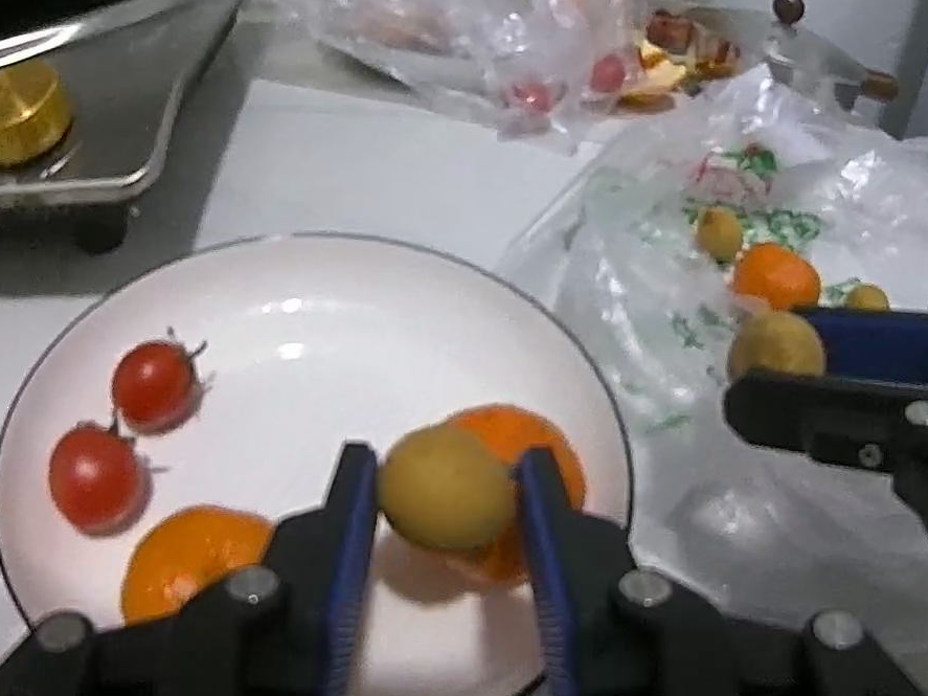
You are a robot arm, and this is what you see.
(1) In a left-right mirrored copy of the photo, which side of the orange located at (194, 547) is the small yellow-brown fruit located at (444, 487) on, right or left?
Solution: Left
(2) If the photo is flipped horizontally, on which side of the small yellow-brown fruit located at (444, 487) would the orange located at (194, 547) appear: right or left?
Solution: Right
